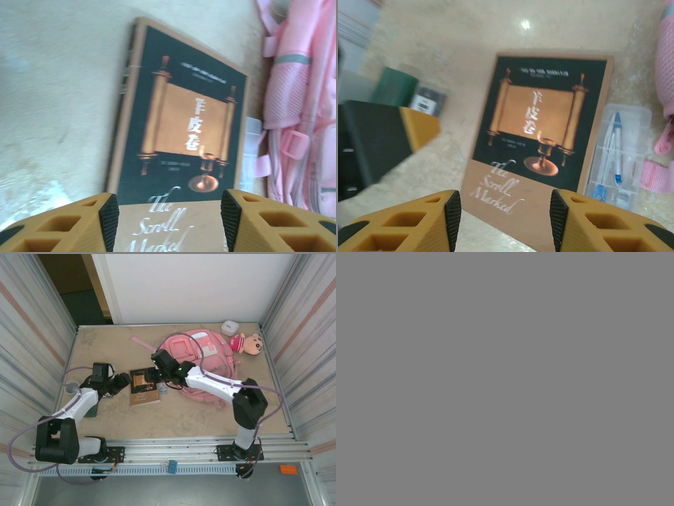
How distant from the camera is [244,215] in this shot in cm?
6.8

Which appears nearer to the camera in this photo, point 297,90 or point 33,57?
point 33,57

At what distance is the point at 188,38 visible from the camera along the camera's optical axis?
0.20m

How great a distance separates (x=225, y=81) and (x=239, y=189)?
0.12 metres

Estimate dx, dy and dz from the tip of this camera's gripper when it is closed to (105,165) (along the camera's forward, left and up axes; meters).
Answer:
(0.067, 0.049, 0.004)

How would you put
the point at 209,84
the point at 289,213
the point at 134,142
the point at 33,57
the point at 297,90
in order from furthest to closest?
1. the point at 297,90
2. the point at 209,84
3. the point at 134,142
4. the point at 33,57
5. the point at 289,213

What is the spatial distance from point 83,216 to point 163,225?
0.13 m

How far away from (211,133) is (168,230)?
9.8 cm

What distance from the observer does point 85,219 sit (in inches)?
2.63

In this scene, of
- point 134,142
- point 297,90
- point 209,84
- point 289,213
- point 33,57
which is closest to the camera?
point 289,213

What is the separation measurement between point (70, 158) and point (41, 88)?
2.00 inches

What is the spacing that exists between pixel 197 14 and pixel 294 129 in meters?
0.18

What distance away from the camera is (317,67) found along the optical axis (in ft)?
0.77

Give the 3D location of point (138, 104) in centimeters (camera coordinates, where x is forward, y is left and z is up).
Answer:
(15.8, 2.1, 1.6)

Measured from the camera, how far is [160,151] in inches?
6.71

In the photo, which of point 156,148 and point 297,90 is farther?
point 297,90

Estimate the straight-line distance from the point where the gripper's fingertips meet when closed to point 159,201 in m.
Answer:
0.09

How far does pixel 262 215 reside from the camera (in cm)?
7.0

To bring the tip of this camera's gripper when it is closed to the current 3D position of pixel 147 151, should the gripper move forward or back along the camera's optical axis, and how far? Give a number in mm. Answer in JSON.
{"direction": "forward", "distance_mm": 71}

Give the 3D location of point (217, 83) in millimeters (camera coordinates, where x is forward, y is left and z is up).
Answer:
(204, -51, 42)

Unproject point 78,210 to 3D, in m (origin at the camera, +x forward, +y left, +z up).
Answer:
(0.073, 0.031, -0.030)

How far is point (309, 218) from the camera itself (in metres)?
0.06

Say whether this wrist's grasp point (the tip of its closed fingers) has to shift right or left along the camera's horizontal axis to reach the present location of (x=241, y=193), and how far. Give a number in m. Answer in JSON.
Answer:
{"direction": "right", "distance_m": 0.030}

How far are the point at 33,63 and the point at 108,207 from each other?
105mm

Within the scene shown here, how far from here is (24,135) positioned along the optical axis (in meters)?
0.13

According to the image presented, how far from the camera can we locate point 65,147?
14.2cm

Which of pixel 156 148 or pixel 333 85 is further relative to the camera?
pixel 333 85
